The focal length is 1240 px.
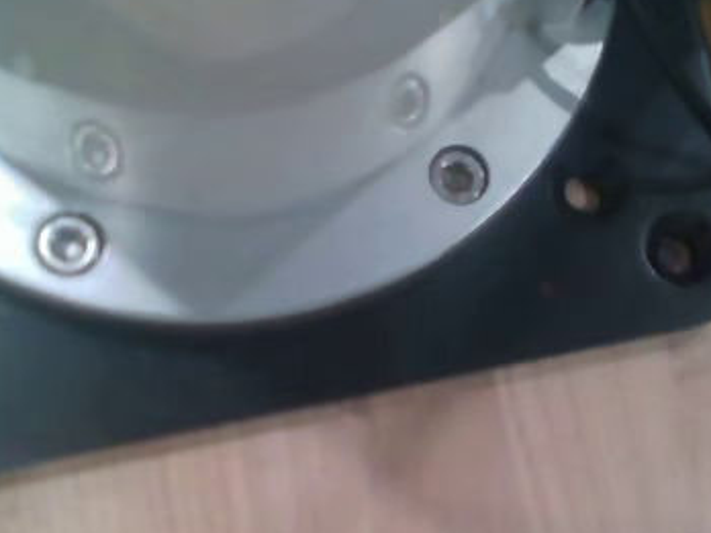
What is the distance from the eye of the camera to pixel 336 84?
0.338ft

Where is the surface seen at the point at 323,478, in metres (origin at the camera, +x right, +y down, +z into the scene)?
(-0.005, 0.032, 0.185)

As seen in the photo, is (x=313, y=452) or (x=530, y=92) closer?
(x=530, y=92)

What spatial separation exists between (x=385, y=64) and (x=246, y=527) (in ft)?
0.324

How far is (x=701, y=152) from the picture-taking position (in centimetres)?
19.4

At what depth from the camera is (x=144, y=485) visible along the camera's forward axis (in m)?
0.183

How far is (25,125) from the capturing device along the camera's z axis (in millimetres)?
112

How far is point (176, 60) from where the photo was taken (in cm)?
9.4

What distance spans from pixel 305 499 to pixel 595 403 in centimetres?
4.7

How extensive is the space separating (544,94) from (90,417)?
3.09 inches

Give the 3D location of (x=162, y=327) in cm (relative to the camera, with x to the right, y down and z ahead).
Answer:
(-2.5, 0.8, 16.7)

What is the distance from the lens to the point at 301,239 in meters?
0.148

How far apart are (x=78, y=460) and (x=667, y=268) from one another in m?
0.093

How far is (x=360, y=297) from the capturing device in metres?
0.169

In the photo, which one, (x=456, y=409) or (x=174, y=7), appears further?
(x=456, y=409)

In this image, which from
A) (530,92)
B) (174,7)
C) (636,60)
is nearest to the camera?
(174,7)

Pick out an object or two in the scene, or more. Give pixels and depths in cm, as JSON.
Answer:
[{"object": "black base plate", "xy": [329, 321], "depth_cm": 16.9}]

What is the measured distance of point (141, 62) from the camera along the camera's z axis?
9.4 cm
